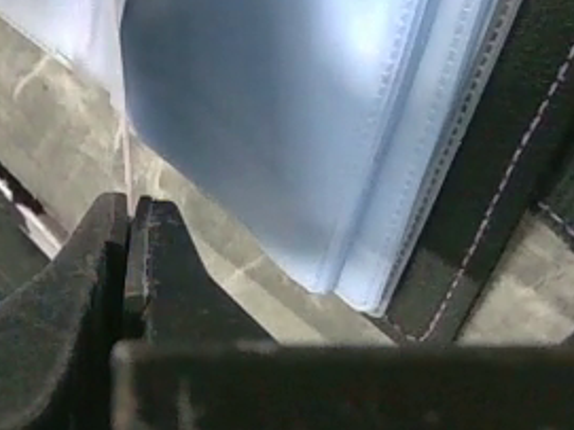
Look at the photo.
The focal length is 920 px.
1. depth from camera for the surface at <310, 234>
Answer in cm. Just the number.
16.2
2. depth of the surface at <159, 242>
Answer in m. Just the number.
0.122
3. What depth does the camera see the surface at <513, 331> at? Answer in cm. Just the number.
15.1
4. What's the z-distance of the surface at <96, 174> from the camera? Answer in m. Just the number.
0.222
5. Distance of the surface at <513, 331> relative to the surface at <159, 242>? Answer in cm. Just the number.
6.1
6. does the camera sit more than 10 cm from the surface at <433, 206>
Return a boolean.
true
